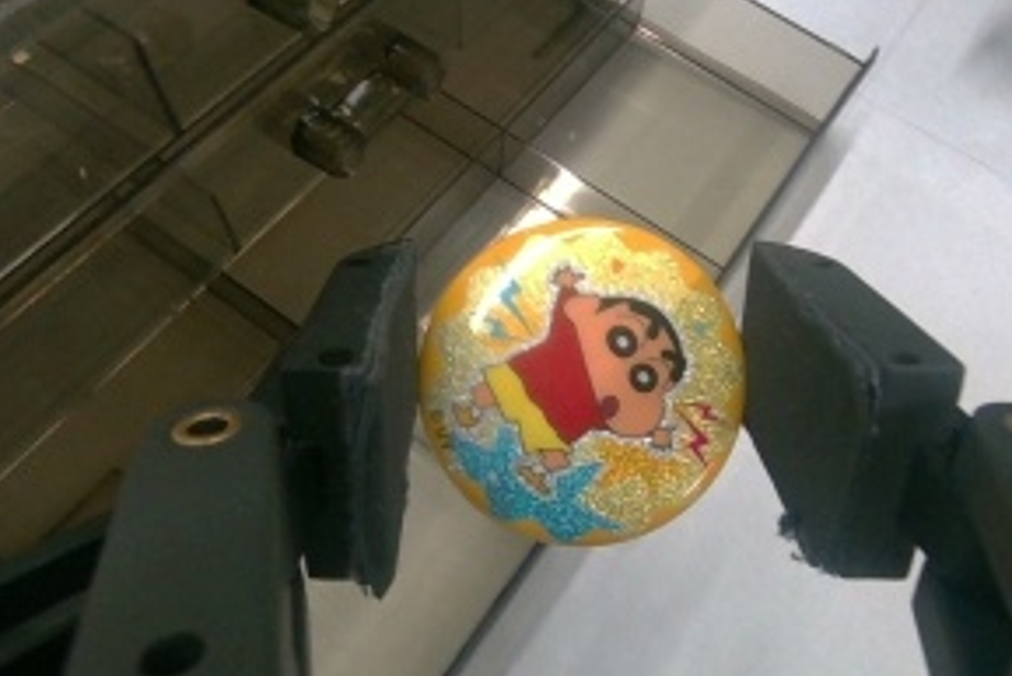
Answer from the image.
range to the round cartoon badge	92mm.
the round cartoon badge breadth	39mm.
